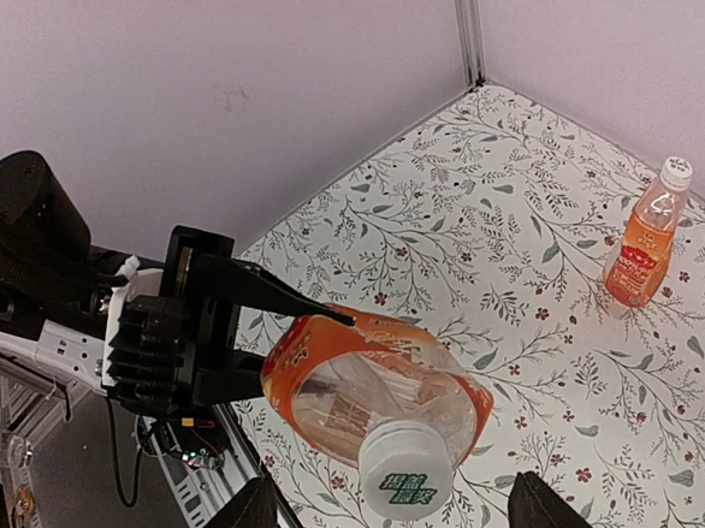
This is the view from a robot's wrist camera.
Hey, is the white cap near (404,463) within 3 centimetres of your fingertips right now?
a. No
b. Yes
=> b
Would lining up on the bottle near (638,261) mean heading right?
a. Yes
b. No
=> a
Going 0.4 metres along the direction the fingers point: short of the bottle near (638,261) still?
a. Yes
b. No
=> b
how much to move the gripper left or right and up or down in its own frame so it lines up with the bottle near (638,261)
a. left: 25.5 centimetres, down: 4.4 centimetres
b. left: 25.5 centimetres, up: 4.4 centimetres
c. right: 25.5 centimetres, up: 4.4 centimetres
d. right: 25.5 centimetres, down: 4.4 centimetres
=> d
